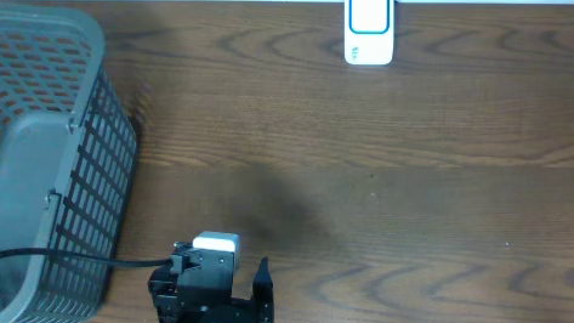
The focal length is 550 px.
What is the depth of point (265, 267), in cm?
62.6
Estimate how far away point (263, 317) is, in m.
0.602
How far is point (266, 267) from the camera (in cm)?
62.7
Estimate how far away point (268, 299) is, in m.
0.593
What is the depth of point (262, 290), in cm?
58.7
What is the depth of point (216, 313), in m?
0.468
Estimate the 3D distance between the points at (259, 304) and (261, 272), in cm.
3.8
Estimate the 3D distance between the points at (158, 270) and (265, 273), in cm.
11.2
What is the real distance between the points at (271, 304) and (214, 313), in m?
0.131
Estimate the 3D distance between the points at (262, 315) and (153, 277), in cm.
12.1
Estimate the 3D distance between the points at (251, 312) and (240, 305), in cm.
1.4
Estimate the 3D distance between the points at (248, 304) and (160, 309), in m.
0.095
